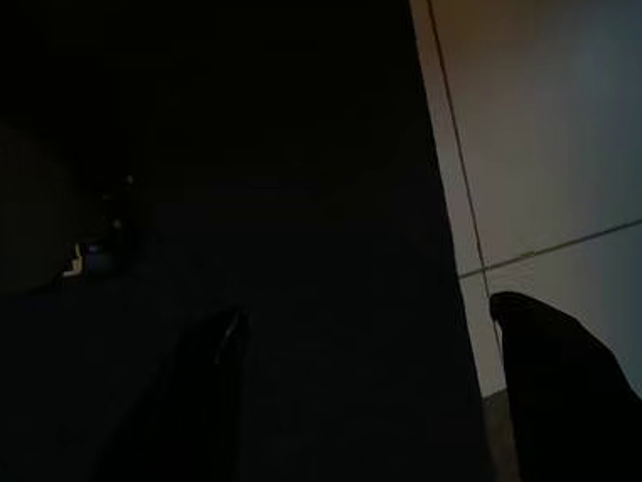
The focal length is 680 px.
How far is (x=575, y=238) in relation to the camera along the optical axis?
2.456 ft

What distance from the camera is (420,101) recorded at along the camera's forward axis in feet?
2.202

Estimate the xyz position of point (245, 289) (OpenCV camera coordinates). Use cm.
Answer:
(-7.3, 4.6, 67.0)

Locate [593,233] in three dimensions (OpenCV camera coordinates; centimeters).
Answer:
(30.2, -0.9, 75.3)

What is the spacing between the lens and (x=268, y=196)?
655 mm

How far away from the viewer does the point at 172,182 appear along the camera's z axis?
63.0 centimetres

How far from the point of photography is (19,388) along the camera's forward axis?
64.4cm

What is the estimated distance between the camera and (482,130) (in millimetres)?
694

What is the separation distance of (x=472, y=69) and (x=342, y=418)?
384mm

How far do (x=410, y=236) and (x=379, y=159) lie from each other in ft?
0.286

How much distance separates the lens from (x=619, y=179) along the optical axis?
74.7 centimetres

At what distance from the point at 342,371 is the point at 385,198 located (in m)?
0.186

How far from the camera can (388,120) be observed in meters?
0.668

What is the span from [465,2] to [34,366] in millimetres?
540

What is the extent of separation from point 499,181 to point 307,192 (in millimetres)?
205

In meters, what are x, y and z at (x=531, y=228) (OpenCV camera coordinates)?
(0.226, -0.014, 0.732)

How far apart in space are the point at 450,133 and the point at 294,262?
0.667ft

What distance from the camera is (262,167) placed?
25.49 inches
